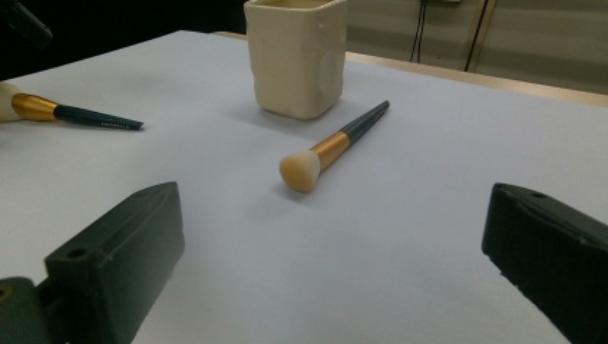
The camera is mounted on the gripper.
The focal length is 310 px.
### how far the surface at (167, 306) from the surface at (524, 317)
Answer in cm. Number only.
18.8

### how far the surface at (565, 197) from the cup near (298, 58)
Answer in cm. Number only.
23.7

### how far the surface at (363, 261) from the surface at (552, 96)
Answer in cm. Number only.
39.7

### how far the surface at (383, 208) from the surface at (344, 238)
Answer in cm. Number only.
4.0

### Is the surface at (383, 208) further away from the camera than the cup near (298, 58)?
nope

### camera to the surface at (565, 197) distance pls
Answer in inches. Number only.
8.9

